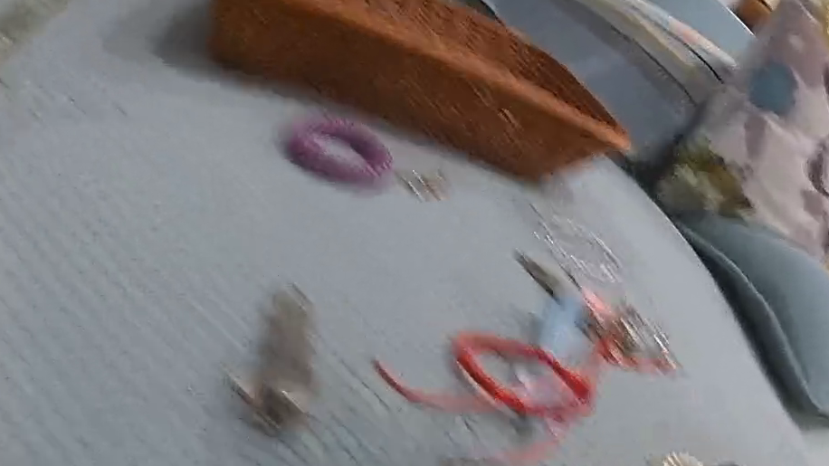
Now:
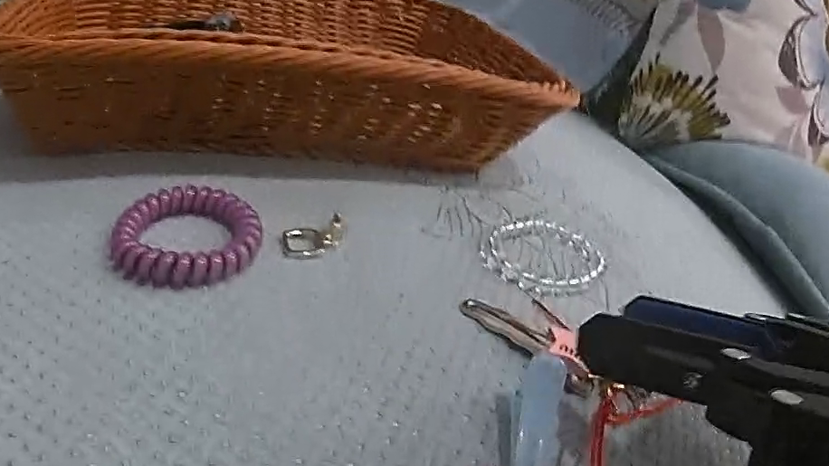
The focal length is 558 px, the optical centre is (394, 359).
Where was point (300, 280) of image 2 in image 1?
[409, 204]
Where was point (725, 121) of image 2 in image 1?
[747, 206]
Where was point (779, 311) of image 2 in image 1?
[760, 373]
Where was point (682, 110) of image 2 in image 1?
[714, 188]
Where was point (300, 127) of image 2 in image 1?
[420, 104]
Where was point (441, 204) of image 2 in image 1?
[510, 192]
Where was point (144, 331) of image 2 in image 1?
[301, 196]
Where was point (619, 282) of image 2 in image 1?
[634, 294]
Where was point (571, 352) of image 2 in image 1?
[587, 304]
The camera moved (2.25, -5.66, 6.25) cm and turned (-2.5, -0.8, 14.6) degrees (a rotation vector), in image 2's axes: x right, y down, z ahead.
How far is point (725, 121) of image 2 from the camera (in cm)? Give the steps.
In image 1: (747, 206)
Lens distortion: too large to triangulate
Depth: about 43.5 cm
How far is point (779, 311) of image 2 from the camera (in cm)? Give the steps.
In image 1: (760, 373)
Lens distortion: too large to triangulate
Depth: about 33.1 cm
